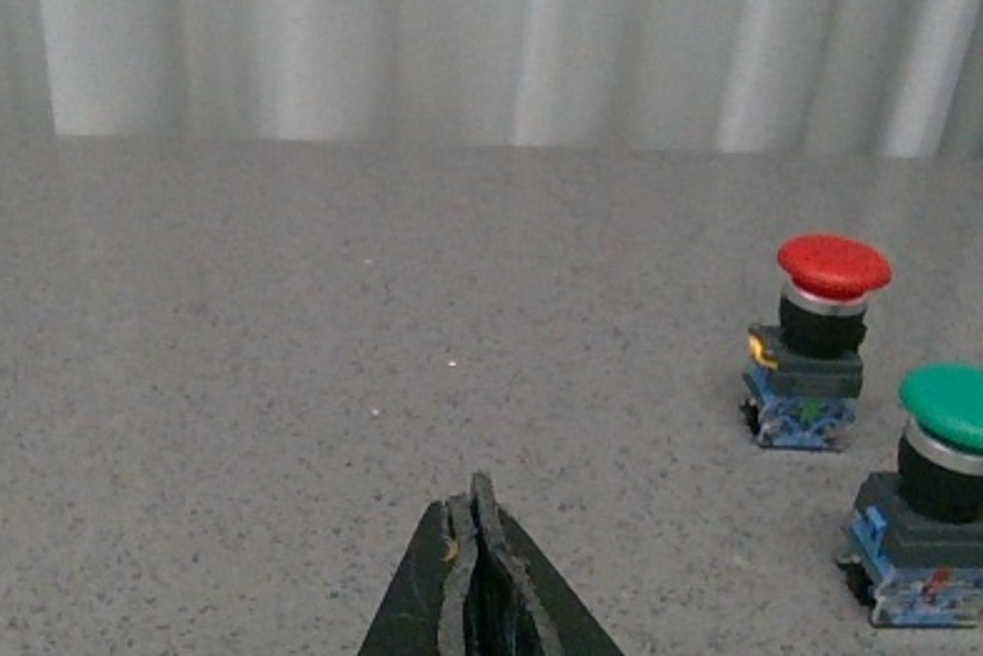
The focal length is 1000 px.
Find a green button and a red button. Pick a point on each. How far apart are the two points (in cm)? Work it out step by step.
Green button: pixel (976, 409), depth ≈ 26.6 cm
Red button: pixel (834, 269), depth ≈ 34.3 cm
Offset across the image ≈ 4.1 cm
Depth offset = 34.3 - 26.6 = 7.7 cm
Distance = √(offset across the image² + depth offset²) = √(4.1² + 7.7²) = 8.7 cm
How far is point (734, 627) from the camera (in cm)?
29.7
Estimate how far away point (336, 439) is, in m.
0.379
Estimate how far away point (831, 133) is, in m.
0.691
